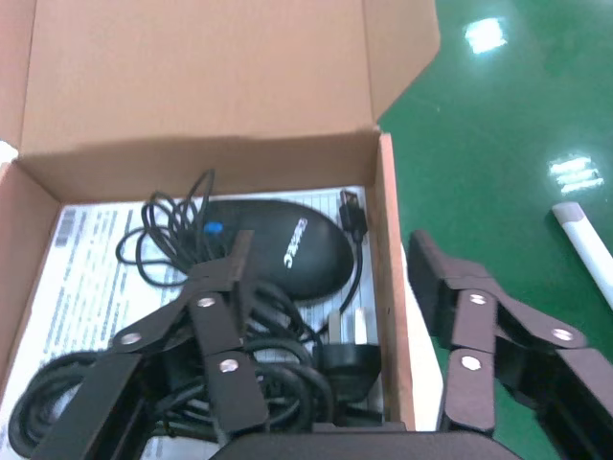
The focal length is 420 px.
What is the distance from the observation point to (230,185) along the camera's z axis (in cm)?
26.2

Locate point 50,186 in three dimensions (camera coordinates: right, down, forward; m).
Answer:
(-0.157, -0.027, 0.256)

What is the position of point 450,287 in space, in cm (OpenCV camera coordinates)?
(4.0, 1.6, 11.6)

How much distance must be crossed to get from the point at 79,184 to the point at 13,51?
8.2 centimetres

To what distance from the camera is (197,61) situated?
0.790 ft

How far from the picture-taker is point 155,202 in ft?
0.857

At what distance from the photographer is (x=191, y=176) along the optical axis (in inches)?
10.03

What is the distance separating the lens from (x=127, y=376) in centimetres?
8.7

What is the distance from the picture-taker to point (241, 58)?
240mm

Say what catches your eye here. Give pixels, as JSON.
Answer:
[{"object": "printed paper sheet", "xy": [85, 278]}, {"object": "black mouse", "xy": [296, 254]}]

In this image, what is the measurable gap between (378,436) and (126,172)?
0.229 meters

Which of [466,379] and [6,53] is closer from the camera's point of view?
[466,379]

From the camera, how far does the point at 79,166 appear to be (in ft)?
0.799

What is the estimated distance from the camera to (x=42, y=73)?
0.800ft

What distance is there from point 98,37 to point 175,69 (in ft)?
0.182

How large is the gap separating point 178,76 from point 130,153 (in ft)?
0.170
